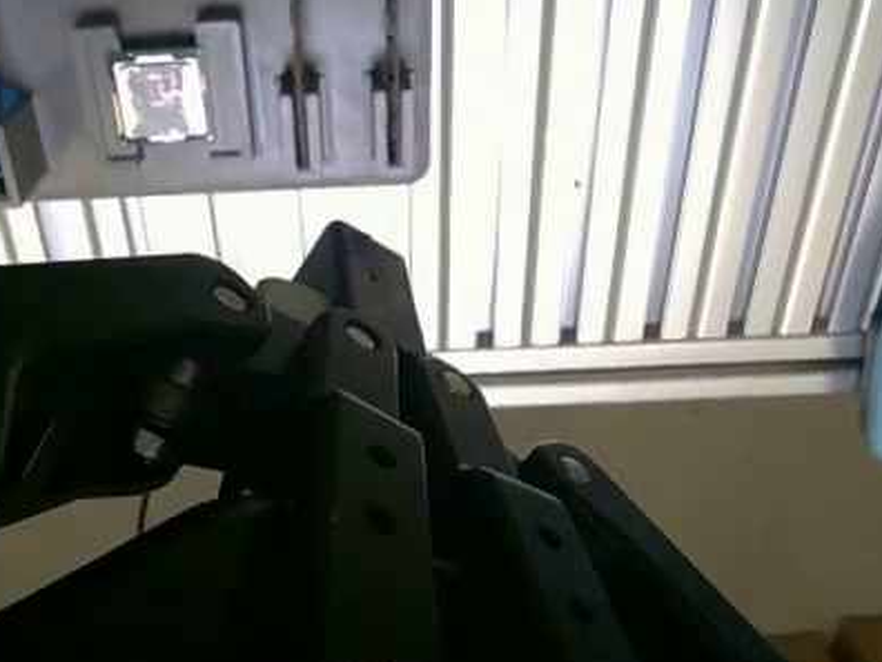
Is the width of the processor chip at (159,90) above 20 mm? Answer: yes
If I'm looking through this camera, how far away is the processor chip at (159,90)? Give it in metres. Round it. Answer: 0.34 m
